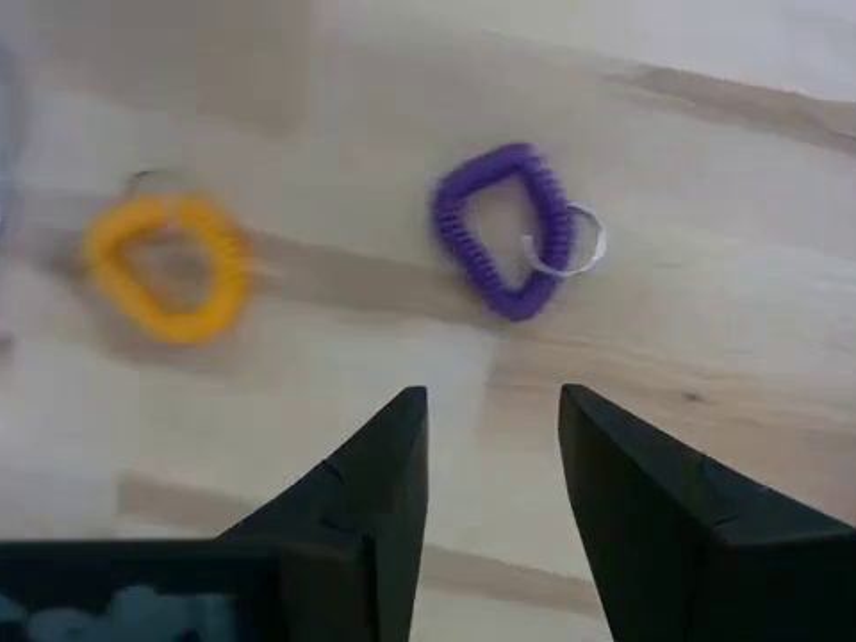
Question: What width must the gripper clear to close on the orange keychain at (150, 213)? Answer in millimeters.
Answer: Edge to edge, the orange keychain at (150, 213) spans 55mm.

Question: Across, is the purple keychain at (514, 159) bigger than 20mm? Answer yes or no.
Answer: Yes.

